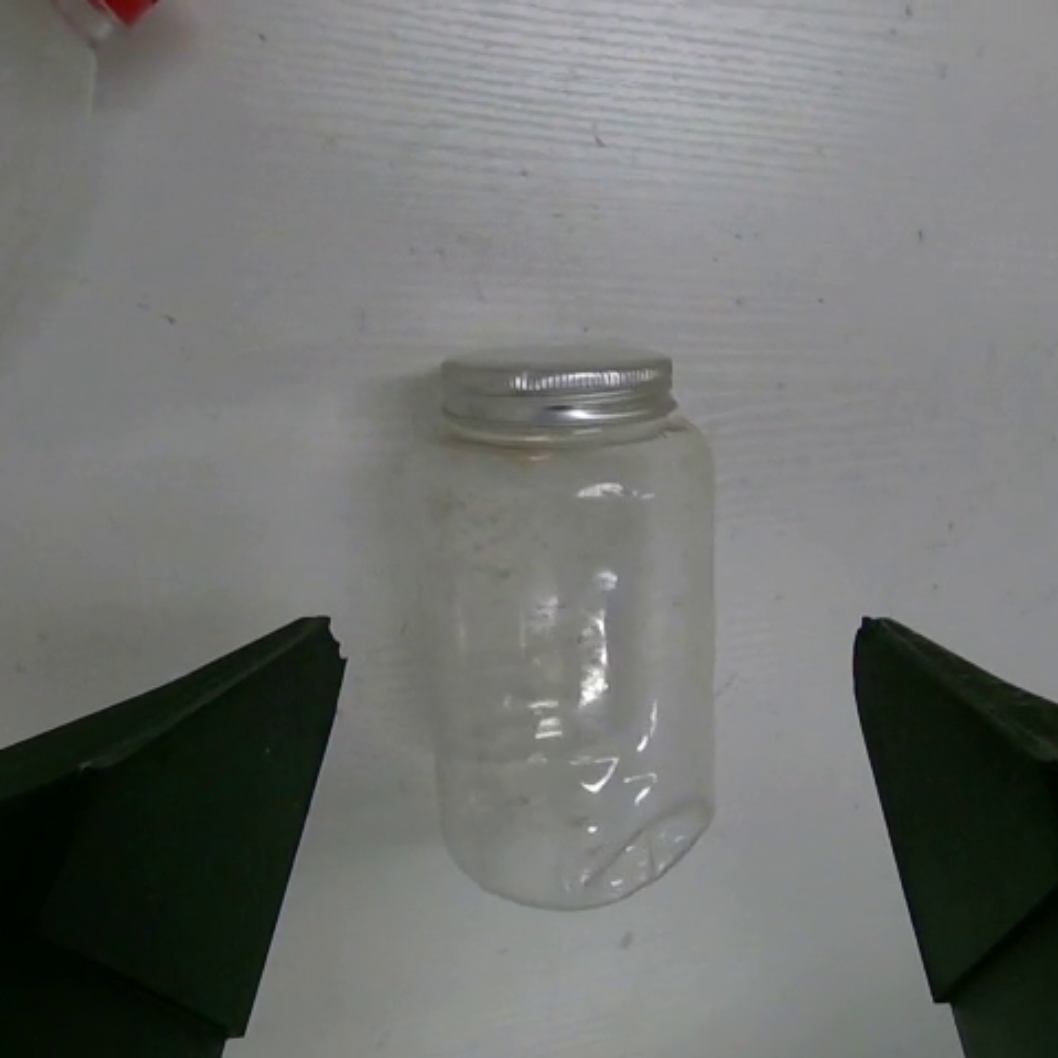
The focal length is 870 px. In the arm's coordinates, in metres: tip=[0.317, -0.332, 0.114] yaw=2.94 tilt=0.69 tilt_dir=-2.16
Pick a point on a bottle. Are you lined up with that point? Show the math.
Bottle: pixel (510, 605)
Going straight down, the gripper lands at: (501, 517)
Gap right in the image ≈ -0.001 m
Gap up in the image ≈ -0.019 m
Image right, in the arm's axes = (cos(yaw), sin(yaw)) = (cos(2.94), sin(2.94)) = (-0.980, 0.200)
Image up, in the arm's axes = (-sin(yaw), cos(yaw)) = (-0.200, -0.980)
Move = gap right × image right + gap up × image up = -0.001 × (-0.980, 0.200) + (-0.019) × (-0.200, -0.980) = (0.005, 0.018) m
New position = tip + move = (0.317, -0.332) + (0.005, 0.018) = (0.322, -0.314) m
Length of the move = √(0.005² + 0.018²) = 0.019 m
Lined up (within 0.02 m)? 0.019 < 0.02, so yes
